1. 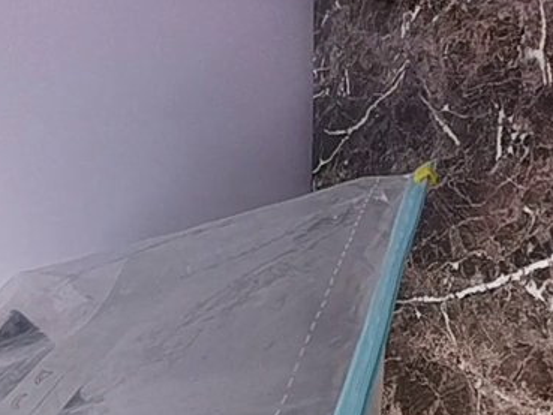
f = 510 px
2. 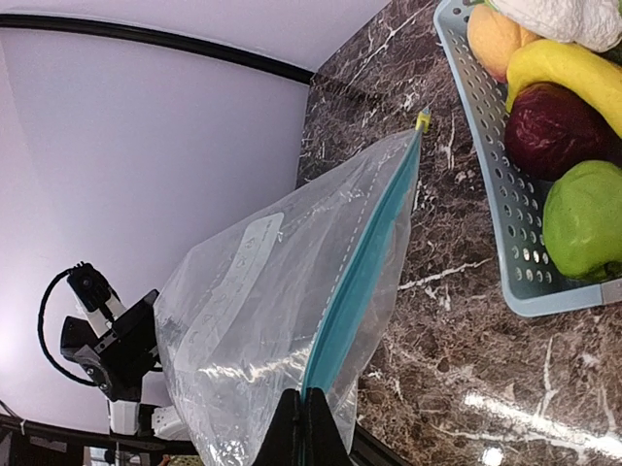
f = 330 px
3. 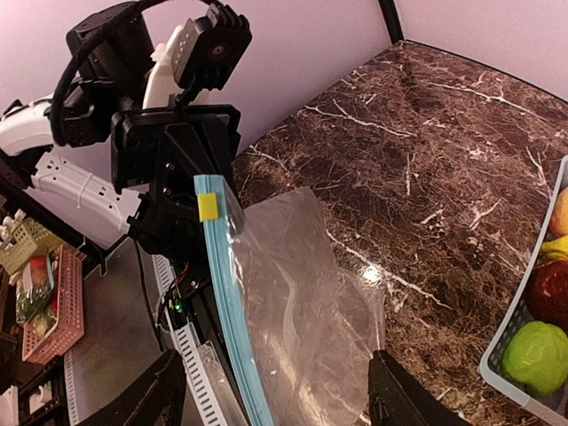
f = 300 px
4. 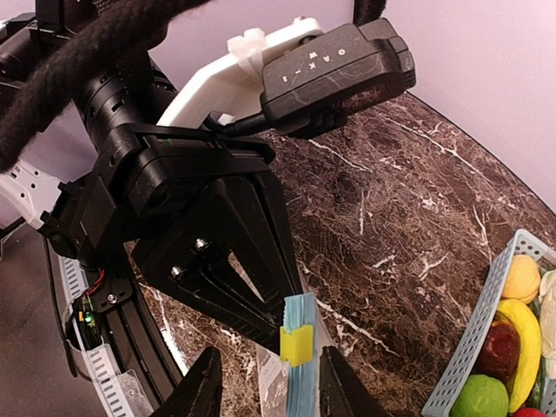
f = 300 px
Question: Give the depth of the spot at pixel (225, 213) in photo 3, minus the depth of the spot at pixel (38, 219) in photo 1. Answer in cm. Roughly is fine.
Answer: -54 centimetres

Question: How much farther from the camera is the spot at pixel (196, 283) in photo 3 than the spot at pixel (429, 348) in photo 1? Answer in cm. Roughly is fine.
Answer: 8 centimetres

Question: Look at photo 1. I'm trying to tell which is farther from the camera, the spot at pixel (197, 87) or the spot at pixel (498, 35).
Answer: the spot at pixel (197, 87)

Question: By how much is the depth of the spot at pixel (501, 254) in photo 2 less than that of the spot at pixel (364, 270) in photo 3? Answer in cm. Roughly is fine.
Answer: 22 centimetres

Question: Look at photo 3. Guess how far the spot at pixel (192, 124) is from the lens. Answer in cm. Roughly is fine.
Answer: 20 centimetres

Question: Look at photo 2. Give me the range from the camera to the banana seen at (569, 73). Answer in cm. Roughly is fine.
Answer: 15 centimetres

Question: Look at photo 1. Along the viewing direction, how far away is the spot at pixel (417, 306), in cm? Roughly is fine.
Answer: 46 centimetres

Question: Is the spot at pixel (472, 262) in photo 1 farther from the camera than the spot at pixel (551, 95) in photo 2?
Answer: yes

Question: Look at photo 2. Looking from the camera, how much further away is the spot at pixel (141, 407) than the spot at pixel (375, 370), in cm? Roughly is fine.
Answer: 18 centimetres

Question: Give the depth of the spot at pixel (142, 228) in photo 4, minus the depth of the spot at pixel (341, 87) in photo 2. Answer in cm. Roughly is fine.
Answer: -52 centimetres

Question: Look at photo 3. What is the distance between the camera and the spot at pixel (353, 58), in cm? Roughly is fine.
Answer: 71 centimetres

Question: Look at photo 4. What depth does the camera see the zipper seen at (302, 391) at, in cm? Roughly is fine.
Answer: 10 centimetres

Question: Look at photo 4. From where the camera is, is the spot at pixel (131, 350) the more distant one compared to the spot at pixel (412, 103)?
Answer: no

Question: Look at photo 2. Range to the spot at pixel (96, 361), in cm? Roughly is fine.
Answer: 27 centimetres

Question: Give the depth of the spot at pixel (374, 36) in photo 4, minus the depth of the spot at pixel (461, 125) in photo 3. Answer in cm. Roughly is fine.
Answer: -38 centimetres

